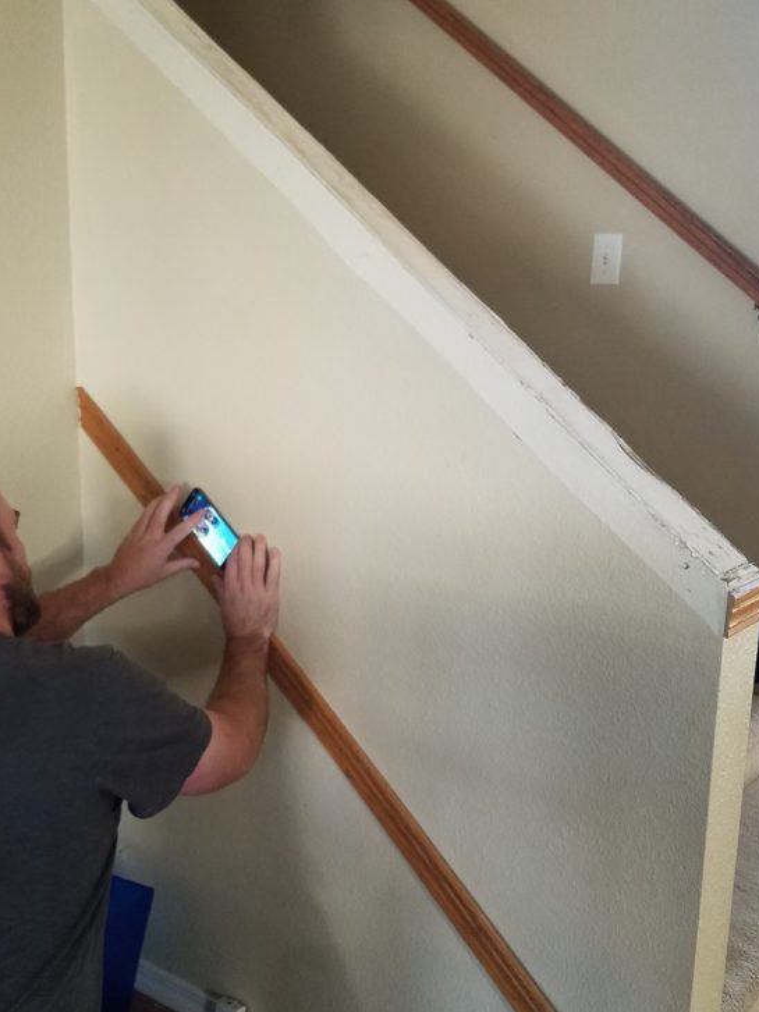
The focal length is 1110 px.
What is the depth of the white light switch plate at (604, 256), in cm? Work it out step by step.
Opposite edges: (609, 233), (604, 286)
Physical size ~ 12.6 cm
Size in the image = sqrt((609 - 604)**2 + (286 - 233)**2) = 53 px
Depth = focal length * physical size / size in the image = 1110 * 12.6 / 53 = 263.9 cm
